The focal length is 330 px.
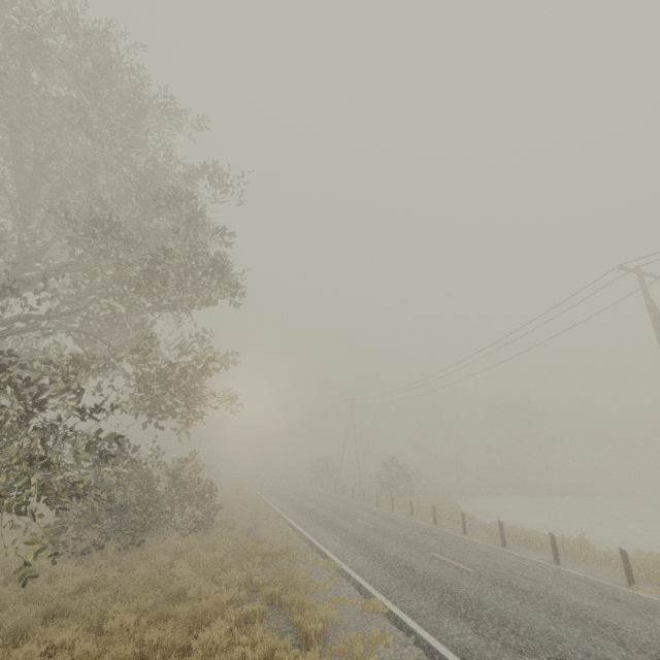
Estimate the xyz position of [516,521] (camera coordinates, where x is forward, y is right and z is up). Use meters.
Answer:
(23.25, 13.11, -13.48)

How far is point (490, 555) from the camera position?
1254cm

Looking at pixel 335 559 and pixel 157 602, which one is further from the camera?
pixel 335 559

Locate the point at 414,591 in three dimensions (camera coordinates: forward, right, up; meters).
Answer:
(9.04, 2.30, -7.16)

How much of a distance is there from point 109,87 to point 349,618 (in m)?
18.0

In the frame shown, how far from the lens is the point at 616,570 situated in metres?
11.6

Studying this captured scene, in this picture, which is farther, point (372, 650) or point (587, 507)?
point (587, 507)

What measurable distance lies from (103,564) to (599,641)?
13.6 metres

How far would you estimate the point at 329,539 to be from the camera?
48.0 feet

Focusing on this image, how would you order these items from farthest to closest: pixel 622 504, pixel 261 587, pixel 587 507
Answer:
pixel 622 504, pixel 587 507, pixel 261 587

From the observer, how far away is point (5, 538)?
43.7 feet

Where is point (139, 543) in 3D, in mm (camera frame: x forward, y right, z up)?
(12477, -7194, -8090)

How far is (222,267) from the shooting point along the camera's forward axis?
10781mm

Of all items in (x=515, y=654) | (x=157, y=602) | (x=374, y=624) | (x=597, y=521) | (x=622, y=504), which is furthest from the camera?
(x=622, y=504)

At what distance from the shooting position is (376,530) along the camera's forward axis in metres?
16.2

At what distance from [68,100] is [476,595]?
58.6 ft

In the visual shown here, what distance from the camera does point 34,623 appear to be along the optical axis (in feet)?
22.8

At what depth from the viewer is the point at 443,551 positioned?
42.1ft

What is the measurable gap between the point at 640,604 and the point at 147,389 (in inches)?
601

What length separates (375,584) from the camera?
9625 millimetres

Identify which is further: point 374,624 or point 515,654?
point 374,624

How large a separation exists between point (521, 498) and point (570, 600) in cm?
3486
